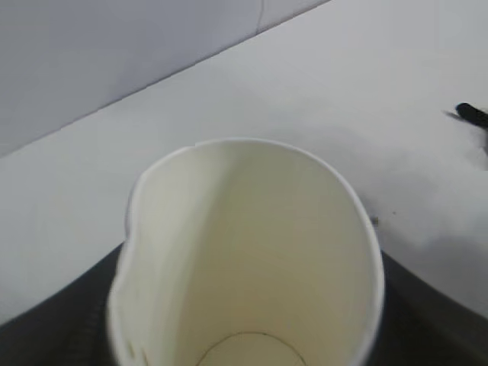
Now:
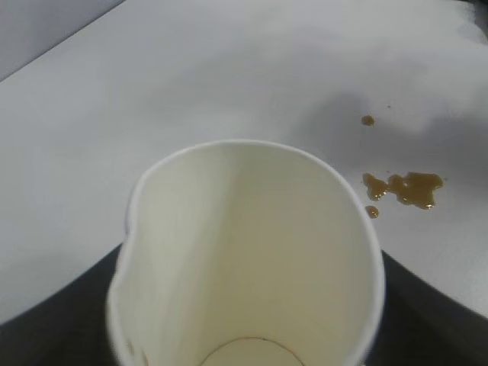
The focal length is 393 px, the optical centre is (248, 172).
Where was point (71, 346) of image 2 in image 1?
on the gripper
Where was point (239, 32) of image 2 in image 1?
[281, 120]
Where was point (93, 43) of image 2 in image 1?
[157, 105]
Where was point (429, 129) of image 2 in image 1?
[426, 245]
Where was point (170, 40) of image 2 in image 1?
[221, 116]
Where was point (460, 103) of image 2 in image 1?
[457, 226]
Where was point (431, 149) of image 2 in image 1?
[424, 264]
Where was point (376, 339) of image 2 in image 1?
on the gripper
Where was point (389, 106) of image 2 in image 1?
[395, 216]
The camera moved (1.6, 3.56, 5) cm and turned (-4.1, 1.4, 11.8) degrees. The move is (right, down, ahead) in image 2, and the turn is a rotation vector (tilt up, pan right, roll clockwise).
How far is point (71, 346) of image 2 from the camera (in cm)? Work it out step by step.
Same point in image 1: it moves with the camera, so can't triangulate
Depth ≈ 7.2 cm
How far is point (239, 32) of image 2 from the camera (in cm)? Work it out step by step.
Same point in image 1: (281, 120)
Lens distortion: small
Corrected for the turn = (281, 120) rotated by (4.1, -1.4, -11.8) degrees = (257, 87)
Parallax in y = 87 - 32 = 55 px
Pixels from centre = 87 - 172 = -85 px
Depth = (focal length * move down - pixels from centre * move ahead) / parallax = (393 * 3.56 - (-85) * 5) / 55 = (1399.08 - (-425)) / 55 = 1824.08 / 55 = 33.2 cm
